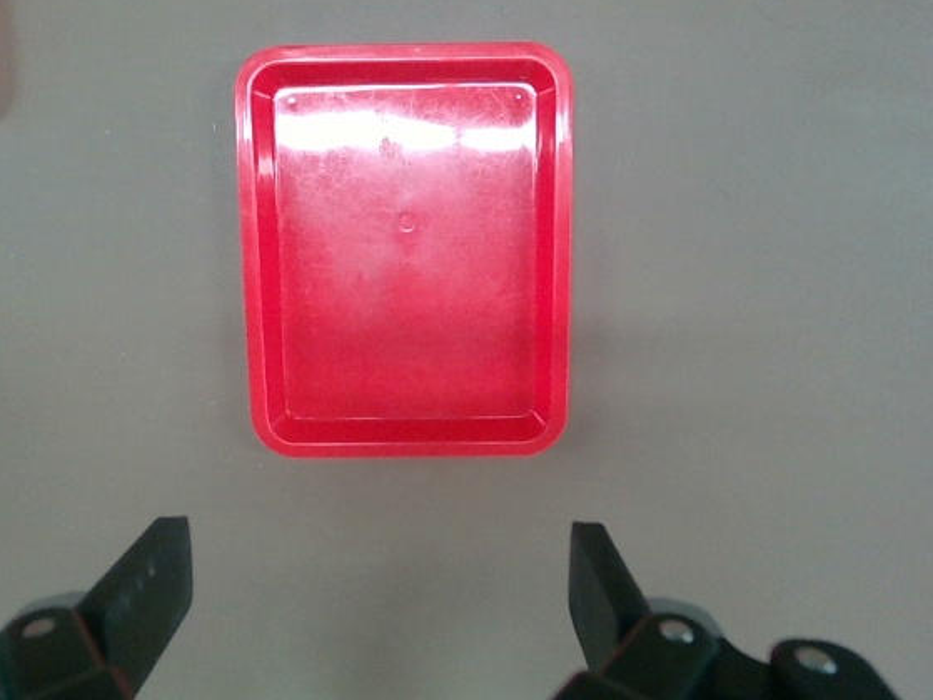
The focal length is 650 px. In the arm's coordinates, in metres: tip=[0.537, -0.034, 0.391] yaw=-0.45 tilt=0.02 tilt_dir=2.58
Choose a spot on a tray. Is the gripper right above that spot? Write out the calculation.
Tray: at (408, 264)
Spot straight below the gripper: (421, 318)
Offset right in the picture: about -0.010 m
Offset up in the picture: about 0.046 m
Picture right, in the arm's axes = (cos(yaw), sin(yaw)) = (cos(-0.45), sin(-0.45)) = (0.900, -0.435)
Picture up, in the arm's axes = (-sin(yaw), cos(yaw)) = (0.435, 0.900)
Move = offset right * picture right + offset up * picture up = -0.010 * (0.900, -0.435) + 0.046 * (0.435, 0.900) = (0.011, 0.046) m
Goal = tip + move = (0.537, -0.034) + (0.011, 0.046) = (0.548, 0.012) m
Length of the move = sqrt(0.011^2 + 0.046^2) = 0.047 m
Lined up (within 0.02 m)? 0.047 >= 0.02, so no
